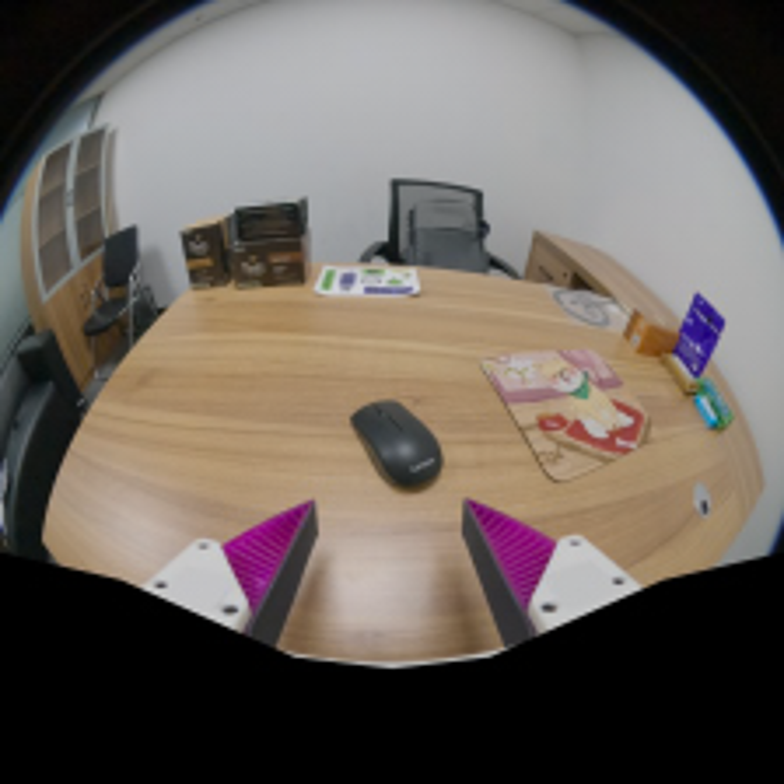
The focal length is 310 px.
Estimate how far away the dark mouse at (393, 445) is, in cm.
29.0
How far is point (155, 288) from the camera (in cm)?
167.7
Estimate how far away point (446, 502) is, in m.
0.266
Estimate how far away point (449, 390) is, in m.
0.374
